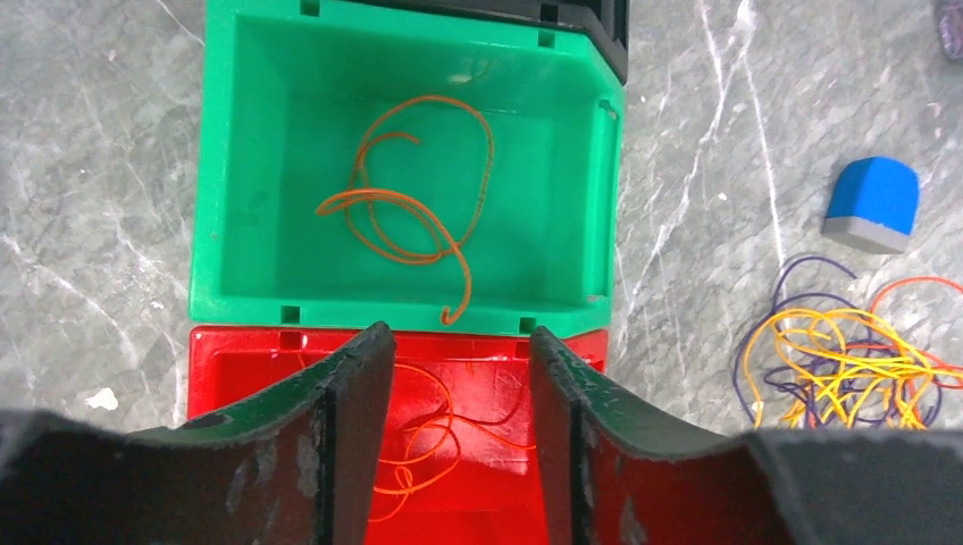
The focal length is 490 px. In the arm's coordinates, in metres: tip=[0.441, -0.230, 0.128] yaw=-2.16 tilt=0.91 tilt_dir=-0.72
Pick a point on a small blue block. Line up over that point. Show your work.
Small blue block: pixel (871, 216)
Going straight down, the gripper lands at: (448, 322)
Error right in the image ≈ 0.254 m
Error up in the image ≈ 0.057 m
Image right, in the arm's axes = (cos(yaw), sin(yaw)) = (cos(-2.16), sin(-2.16)) = (-0.556, -0.831)
Image up, in the arm's axes = (-sin(yaw), cos(yaw)) = (0.831, -0.556)
Move = error right × image right + error up × image up = 0.254 × (-0.556, -0.831) + 0.057 × (0.831, -0.556) = (-0.094, -0.243) m
Target = tip + move = (0.441, -0.230) + (-0.094, -0.243) = (0.347, -0.473) m
Length of the move = √((-0.094)² + (-0.243)²) = 0.261 m
Lined up to begin with (within 0.02 m)? 0.261 ≥ 0.02, so no
